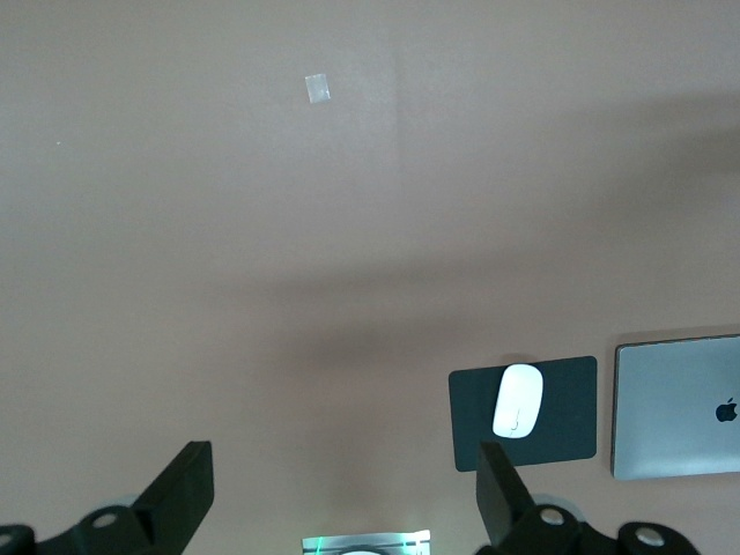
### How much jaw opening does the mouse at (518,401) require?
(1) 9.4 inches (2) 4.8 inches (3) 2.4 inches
3

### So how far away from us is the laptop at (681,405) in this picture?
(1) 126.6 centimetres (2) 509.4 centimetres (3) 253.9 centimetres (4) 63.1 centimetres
4

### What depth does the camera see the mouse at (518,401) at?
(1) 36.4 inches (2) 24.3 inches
2

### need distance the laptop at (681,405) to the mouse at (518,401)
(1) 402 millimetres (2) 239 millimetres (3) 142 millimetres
2

